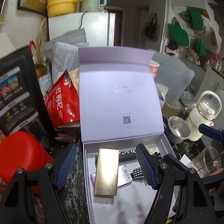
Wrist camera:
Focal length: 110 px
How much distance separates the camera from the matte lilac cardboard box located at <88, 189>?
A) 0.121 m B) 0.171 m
B) 0.171 m

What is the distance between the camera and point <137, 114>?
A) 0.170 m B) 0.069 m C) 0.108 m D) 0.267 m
D) 0.267 m

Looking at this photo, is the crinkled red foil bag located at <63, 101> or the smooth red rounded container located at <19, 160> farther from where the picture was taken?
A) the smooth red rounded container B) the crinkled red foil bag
B) the crinkled red foil bag

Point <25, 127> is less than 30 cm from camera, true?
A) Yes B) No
A) Yes

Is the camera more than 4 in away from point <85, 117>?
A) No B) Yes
B) Yes

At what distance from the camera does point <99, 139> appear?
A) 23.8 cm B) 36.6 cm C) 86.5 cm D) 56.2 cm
A) 23.8 cm

